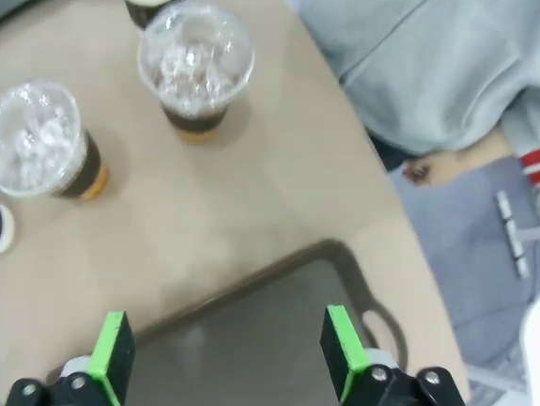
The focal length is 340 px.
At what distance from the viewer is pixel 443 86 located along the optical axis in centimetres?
36.0

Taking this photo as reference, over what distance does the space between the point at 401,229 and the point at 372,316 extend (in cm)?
11.6

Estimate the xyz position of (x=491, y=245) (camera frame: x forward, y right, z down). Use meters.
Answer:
(1.558, 1.199, 0.222)

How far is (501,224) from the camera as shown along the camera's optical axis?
159.4cm

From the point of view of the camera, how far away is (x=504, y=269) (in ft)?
5.132

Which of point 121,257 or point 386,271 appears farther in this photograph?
point 386,271

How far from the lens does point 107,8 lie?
0.382 metres

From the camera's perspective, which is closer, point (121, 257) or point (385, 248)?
point (121, 257)

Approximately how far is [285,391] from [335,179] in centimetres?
26.1

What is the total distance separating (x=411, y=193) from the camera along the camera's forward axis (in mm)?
1480

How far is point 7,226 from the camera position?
0.308 meters

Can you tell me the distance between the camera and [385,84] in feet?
1.351

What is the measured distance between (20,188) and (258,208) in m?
0.251

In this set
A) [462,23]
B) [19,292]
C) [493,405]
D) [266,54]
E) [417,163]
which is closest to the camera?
[462,23]

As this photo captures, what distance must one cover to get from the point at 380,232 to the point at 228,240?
188 mm

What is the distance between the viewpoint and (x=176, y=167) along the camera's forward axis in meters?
0.374

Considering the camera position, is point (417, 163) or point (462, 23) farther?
point (417, 163)

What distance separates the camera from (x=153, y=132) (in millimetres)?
374

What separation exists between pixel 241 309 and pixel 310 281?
0.084 metres

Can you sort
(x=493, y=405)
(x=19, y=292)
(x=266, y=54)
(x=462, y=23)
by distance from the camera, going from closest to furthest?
1. (x=462, y=23)
2. (x=19, y=292)
3. (x=266, y=54)
4. (x=493, y=405)

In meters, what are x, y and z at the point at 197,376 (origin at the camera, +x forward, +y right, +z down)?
(0.342, -0.081, 0.194)

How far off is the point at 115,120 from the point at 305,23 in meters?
0.297

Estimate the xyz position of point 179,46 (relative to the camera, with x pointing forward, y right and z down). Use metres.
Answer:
(0.228, -0.066, -0.116)
